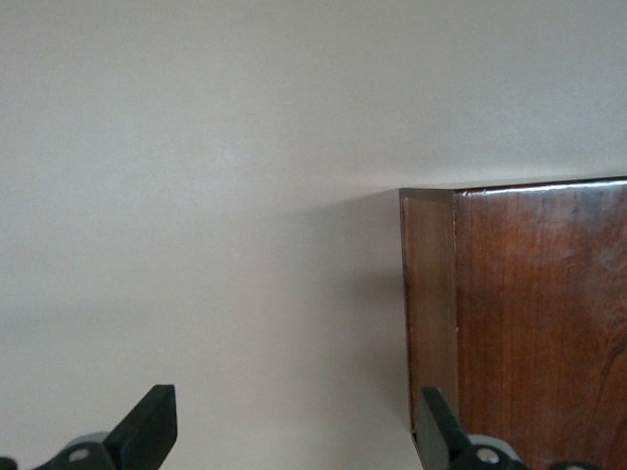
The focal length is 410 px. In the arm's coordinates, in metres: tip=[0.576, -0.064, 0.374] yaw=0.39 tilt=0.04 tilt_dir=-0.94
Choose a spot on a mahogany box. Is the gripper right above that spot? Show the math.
Mahogany box: pixel (541, 323)
Where the gripper would land: (312, 263)
Error right in the image ~ 0.192 m
Error up in the image ~ -0.022 m
Image right, in the arm's axes = (cos(yaw), sin(yaw)) = (cos(0.39), sin(0.39)) = (0.925, 0.380)
Image up, in the arm's axes = (-sin(yaw), cos(yaw)) = (-0.380, 0.925)
Move = error right * image right + error up * image up = 0.192 * (0.925, 0.380) + (-0.022) * (-0.380, 0.925) = (0.186, 0.053) m
Target = tip + move = (0.576, -0.064) + (0.186, 0.053) = (0.762, -0.011) m
Length of the move = sqrt(0.186**2 + 0.053**2) = 0.193 m
Lined up (within 0.02 m)? 0.193 >= 0.02, so no
